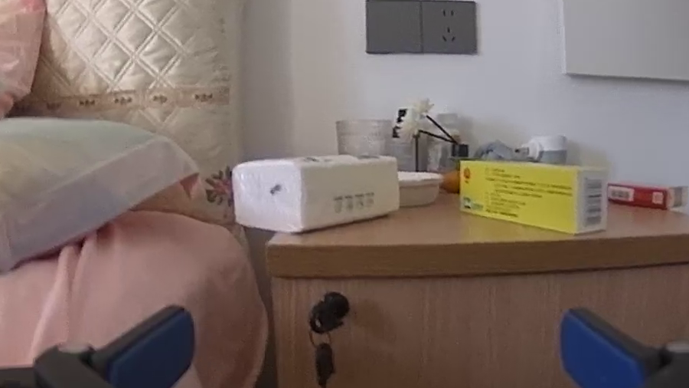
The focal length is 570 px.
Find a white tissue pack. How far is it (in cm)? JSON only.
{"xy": [317, 191], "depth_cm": 47.2}
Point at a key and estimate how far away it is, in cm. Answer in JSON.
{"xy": [325, 364], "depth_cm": 41.3}
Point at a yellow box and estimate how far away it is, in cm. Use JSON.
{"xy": [560, 198], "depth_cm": 45.5}
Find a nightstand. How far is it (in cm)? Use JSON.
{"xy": [445, 350], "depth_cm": 44.3}
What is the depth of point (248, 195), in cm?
49.8
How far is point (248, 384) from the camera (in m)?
0.555
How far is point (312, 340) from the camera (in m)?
0.437
